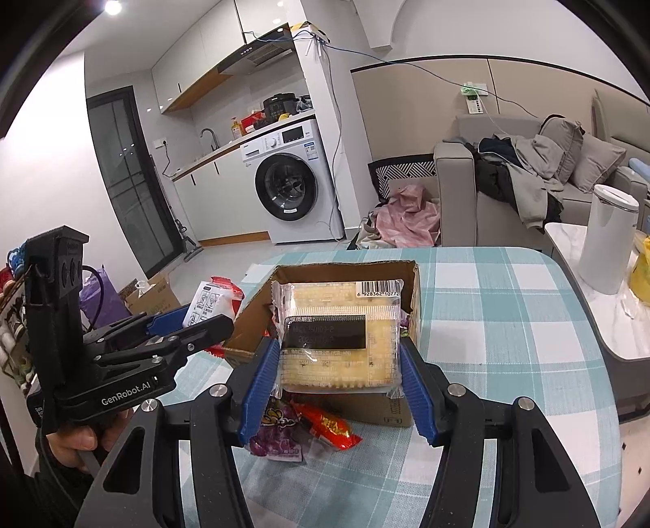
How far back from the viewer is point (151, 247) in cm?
216.7

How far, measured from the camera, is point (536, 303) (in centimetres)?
30.7

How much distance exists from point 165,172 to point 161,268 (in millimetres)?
1109

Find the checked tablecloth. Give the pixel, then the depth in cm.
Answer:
(508, 325), 29.5 cm

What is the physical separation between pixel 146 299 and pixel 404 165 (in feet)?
7.211

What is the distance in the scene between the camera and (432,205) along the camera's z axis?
5.899ft

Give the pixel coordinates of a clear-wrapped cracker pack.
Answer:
(339, 336)

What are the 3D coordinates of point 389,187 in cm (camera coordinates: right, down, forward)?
(47.3, -83.3, 207.7)

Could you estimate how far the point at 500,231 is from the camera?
1.135 metres

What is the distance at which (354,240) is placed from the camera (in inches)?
66.43

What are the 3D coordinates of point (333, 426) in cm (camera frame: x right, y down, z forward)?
(-0.3, 12.9, 19.5)

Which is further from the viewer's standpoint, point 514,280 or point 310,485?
point 514,280

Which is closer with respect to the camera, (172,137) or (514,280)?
(514,280)

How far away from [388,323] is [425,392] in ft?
0.168

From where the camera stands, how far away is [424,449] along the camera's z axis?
20.0 centimetres

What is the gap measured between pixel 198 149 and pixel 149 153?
2.352ft

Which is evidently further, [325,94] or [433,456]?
[325,94]

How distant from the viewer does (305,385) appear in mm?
114

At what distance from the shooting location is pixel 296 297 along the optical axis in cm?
13.2
